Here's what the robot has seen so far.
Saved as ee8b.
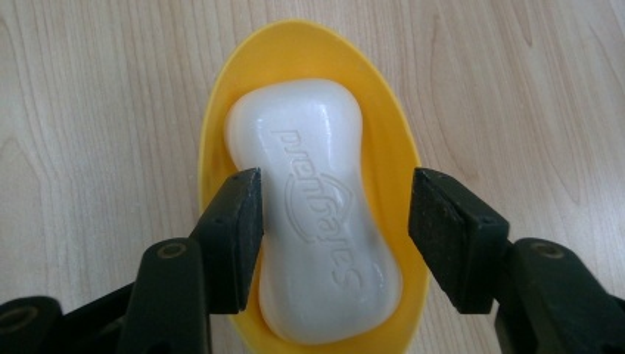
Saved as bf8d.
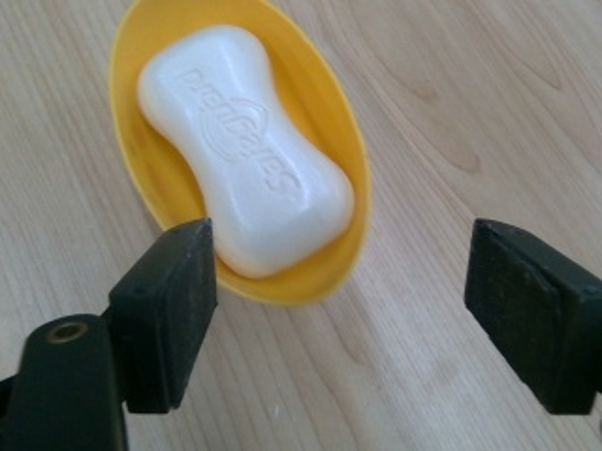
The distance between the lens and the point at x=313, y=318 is 6.9 inches.
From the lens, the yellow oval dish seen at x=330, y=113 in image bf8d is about 5.7 inches away.
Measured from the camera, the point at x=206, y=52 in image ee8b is 6.5 inches away.
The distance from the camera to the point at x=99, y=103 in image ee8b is 6.0 inches.
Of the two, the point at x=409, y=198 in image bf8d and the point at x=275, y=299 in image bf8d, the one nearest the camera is the point at x=275, y=299 in image bf8d.
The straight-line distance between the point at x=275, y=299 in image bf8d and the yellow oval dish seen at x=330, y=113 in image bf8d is 2.6 inches.
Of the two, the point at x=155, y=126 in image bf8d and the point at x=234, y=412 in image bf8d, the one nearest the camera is the point at x=155, y=126 in image bf8d.
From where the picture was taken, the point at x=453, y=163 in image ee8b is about 6.9 inches away.
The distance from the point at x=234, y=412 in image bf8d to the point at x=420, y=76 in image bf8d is 7.0 inches.
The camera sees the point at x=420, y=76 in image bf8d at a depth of 8.0 inches.
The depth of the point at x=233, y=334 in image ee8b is 5.5 inches.
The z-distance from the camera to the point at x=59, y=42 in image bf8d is 8.1 inches.
